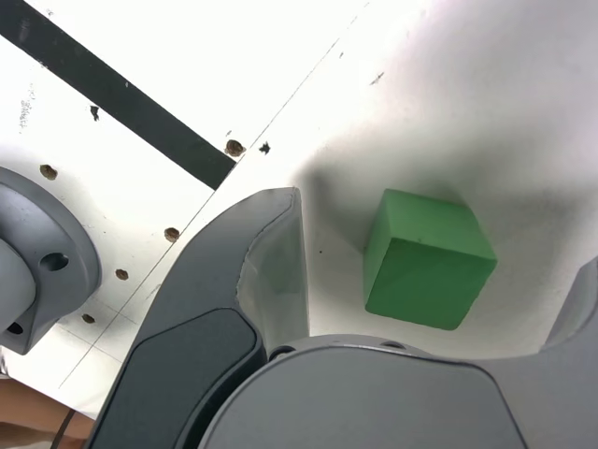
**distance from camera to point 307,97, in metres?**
0.149 metres.

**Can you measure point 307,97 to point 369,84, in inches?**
1.0 inches.

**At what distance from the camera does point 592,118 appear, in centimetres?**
13.7 centimetres.

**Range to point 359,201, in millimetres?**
171 millimetres.

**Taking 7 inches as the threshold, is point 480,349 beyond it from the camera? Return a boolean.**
True

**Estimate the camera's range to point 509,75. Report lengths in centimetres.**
13.4 centimetres.

